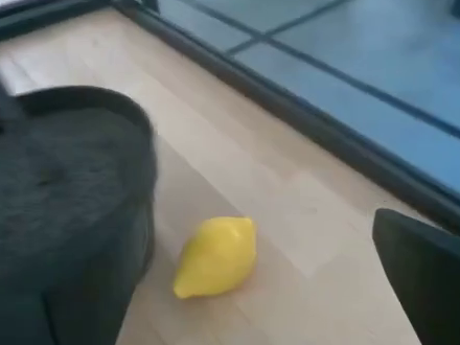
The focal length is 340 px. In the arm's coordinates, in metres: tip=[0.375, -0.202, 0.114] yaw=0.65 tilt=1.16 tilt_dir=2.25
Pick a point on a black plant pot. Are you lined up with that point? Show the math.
Black plant pot: at (55, 193)
Going straight down, the gripper lands: below the image
Offset right in the image ≈ -0.112 m
Offset up in the image ≈ 0.060 m
Image right, in the arm's axes = (cos(yaw), sin(yaw)) = (cos(0.65), sin(0.65)) = (0.796, 0.605)
Image up, in the arm's axes = (-sin(yaw), cos(yaw)) = (-0.605, 0.796)
Move = offset right × image right + offset up × image up = -0.112 × (0.796, 0.605) + 0.060 × (-0.605, 0.796) = (-0.125, -0.020) m
Goal = tip + move = (0.375, -0.202) + (-0.125, -0.020) = (0.250, -0.222) m
Length of the move = √((-0.125)² + (-0.020)²) = 0.127 m
Lined up (within 0.02 m)? 0.127 ≥ 0.02, so no
